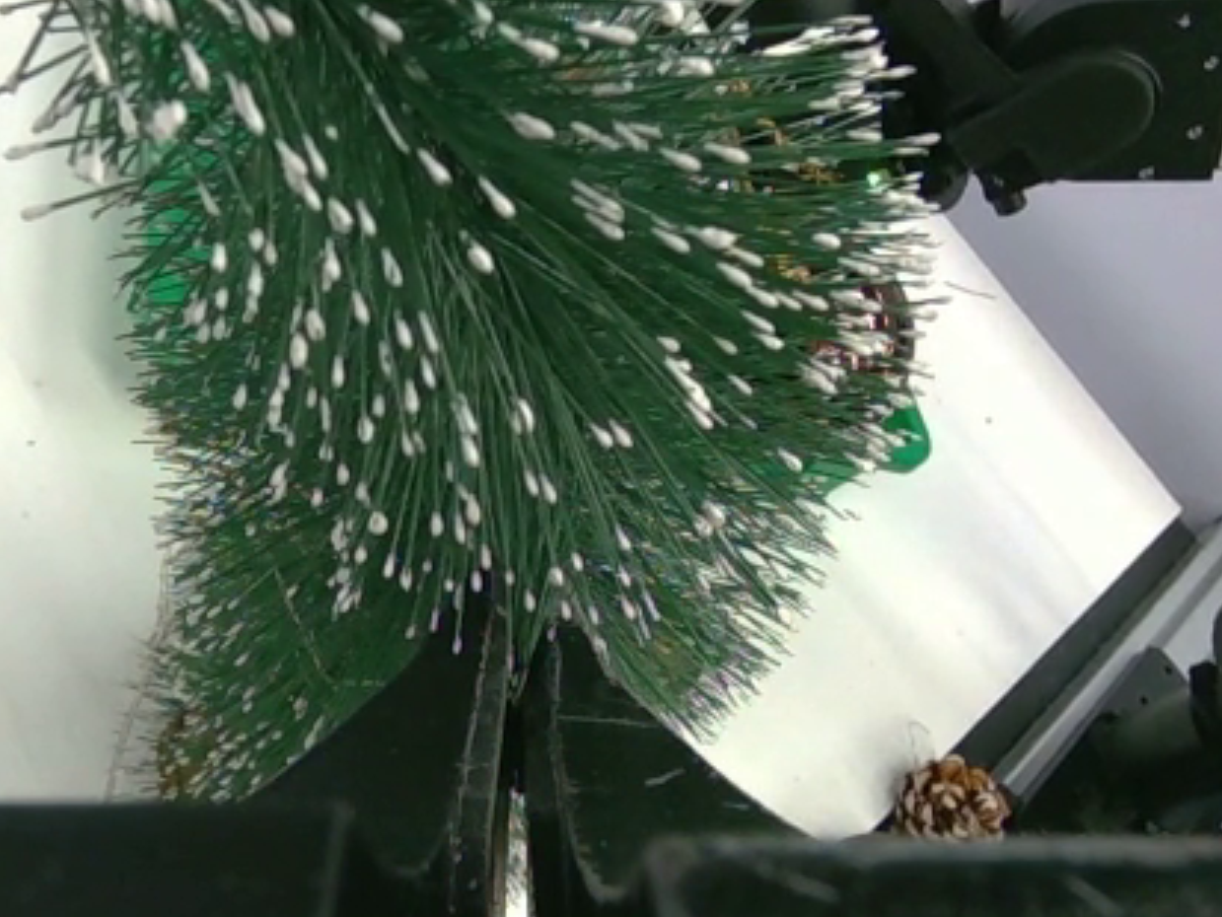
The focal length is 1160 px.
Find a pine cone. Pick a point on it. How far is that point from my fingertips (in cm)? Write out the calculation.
Where the fingertips would meet: at (513, 609), depth ≈ 14.9 cm
Pine cone: at (948, 800), depth ≈ 49.9 cm
Ahead = object depth − fingertip depth = 49.9 − 14.9 = 35.0 cm
Right of the fingertips ≈ 19.1 cm
Down from the fingertips ≈ 12.8 cm
Distance = √(ahead² + right² + down²) = √(35.0² + 19.1² + 12.8²) = 41.9 cm
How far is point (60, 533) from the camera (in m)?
0.40
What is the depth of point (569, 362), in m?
0.13
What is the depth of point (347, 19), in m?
0.11
